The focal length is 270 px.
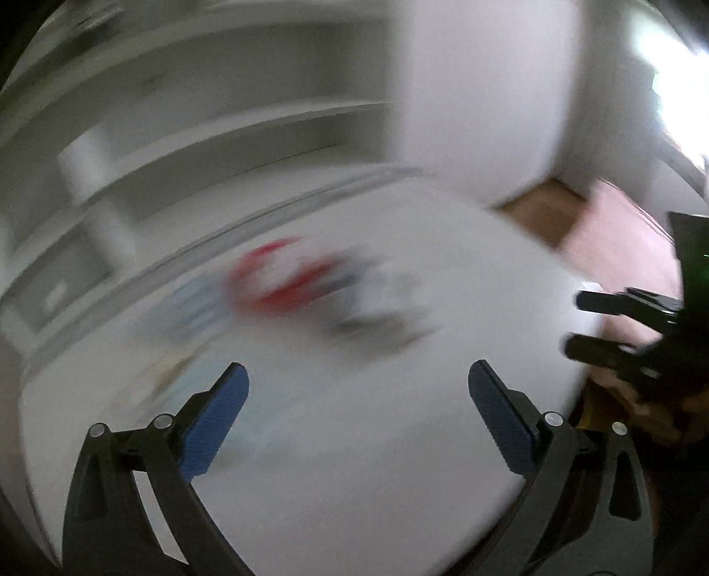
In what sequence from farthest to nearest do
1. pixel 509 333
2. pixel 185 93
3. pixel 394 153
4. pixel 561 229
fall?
pixel 561 229 > pixel 394 153 > pixel 185 93 > pixel 509 333

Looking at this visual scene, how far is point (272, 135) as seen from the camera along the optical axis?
0.443m

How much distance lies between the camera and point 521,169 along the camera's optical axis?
148.4cm

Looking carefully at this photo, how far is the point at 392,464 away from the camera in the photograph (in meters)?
0.162

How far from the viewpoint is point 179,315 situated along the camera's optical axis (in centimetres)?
23.1

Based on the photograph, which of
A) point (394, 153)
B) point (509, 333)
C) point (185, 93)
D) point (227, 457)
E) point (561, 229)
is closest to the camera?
point (227, 457)

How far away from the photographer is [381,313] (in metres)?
0.250

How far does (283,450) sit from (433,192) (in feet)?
1.339

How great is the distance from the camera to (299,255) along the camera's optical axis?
30.1cm

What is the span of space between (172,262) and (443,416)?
34.4cm

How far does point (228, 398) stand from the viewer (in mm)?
87

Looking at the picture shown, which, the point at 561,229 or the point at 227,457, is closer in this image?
the point at 227,457

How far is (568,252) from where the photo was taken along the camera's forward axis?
27.16 inches

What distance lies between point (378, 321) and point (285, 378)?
9.6 centimetres

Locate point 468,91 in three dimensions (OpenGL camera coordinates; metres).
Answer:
(0.416, 0.728, -0.751)

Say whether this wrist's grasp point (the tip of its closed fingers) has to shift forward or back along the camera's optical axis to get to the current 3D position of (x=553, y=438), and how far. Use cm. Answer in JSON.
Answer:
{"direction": "back", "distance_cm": 7.7}

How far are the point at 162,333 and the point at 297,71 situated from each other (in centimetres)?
48.2

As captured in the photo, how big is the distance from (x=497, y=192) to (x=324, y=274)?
159.0 centimetres

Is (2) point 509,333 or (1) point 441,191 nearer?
(2) point 509,333

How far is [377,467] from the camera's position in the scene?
16.0cm

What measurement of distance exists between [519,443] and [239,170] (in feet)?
1.769

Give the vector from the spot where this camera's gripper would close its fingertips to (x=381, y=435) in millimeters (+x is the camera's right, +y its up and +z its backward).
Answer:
(19, -72, -46)

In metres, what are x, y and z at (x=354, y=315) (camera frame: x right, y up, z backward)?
(-0.001, -0.023, -0.230)

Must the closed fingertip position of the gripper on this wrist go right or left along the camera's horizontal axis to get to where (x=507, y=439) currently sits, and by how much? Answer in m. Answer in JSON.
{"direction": "right", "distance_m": 0.050}

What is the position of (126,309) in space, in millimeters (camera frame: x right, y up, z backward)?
(-272, -24, -237)

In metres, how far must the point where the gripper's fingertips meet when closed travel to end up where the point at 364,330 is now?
0.107
